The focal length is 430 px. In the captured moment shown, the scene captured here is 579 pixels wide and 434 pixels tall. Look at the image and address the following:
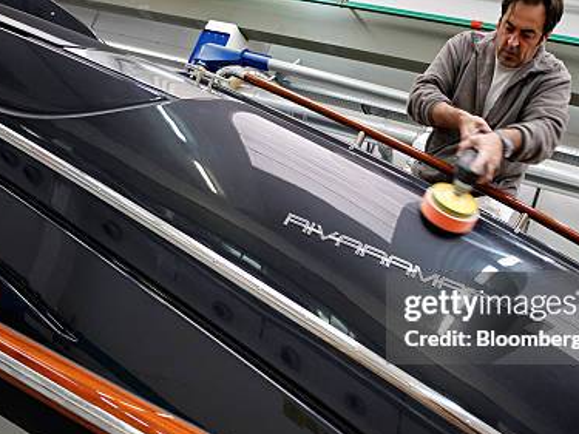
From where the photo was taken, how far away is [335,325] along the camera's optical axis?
57 centimetres

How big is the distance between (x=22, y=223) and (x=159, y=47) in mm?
4287

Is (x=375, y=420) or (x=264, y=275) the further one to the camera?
(x=264, y=275)

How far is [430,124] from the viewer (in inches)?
47.4

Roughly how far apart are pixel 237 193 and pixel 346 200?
18 cm

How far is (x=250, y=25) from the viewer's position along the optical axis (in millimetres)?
3574

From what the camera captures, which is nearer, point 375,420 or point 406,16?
point 375,420

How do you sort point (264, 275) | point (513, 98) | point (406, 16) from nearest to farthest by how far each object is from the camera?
point (264, 275) < point (513, 98) < point (406, 16)

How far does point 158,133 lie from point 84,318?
1.07 ft

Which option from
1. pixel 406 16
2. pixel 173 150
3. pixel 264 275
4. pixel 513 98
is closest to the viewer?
pixel 264 275

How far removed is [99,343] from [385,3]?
3614 millimetres

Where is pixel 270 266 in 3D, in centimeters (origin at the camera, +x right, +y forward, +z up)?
(-3, 62, -7)

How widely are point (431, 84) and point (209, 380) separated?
120 cm

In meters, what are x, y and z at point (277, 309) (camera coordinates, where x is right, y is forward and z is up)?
(-0.02, 0.58, -0.12)

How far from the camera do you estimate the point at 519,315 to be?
58 centimetres

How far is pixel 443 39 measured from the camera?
313 cm

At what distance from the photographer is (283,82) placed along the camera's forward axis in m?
3.25

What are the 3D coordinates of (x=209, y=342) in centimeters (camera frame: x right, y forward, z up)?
(-11, 58, -17)

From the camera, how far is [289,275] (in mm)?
617

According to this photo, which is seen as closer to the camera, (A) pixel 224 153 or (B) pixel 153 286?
(B) pixel 153 286

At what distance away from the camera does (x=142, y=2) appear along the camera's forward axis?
157 inches

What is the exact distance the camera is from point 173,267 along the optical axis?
63cm

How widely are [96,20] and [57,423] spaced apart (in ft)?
17.2
